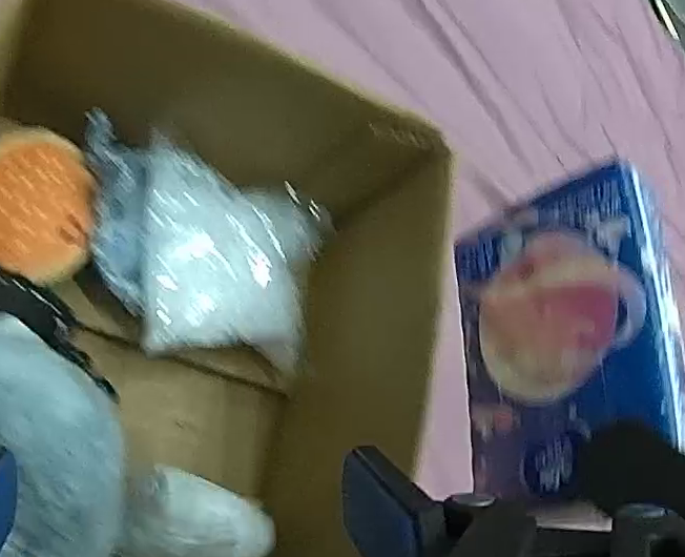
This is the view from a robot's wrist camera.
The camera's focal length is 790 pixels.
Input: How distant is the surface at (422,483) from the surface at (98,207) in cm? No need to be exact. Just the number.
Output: 18
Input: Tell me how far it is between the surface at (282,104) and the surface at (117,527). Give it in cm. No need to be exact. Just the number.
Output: 15
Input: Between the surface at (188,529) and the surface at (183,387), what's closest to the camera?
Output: surface at (188,529)
